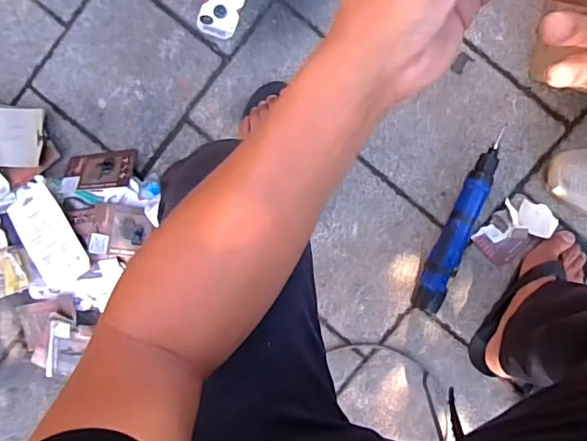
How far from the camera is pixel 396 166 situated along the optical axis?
88.5 centimetres

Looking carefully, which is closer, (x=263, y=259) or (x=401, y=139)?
(x=263, y=259)

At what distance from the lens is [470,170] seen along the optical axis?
0.873 metres

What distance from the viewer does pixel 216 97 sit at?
35.39 inches

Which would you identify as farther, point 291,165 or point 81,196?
point 81,196

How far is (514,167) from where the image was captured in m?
0.866

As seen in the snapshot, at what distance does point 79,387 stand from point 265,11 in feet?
2.360

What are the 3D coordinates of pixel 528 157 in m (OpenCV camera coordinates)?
(0.379, -0.102, 0.868)

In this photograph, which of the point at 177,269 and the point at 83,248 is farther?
the point at 83,248

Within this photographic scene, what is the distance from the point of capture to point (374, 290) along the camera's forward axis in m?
0.905

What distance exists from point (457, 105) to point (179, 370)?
69.5 centimetres

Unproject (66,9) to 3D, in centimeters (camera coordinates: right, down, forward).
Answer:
(-38.0, -35.4, 90.1)

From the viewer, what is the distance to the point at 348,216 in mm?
900

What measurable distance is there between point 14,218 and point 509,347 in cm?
80.4

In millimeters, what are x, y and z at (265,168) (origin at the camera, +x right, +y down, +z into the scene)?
(-17, -31, 322)

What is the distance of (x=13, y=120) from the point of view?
900mm

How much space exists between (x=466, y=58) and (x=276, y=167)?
0.653 m

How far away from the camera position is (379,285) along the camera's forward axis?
0.903 meters

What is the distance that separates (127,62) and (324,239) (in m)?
0.444

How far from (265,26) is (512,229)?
52.2cm

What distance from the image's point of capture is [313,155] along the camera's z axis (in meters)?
0.327
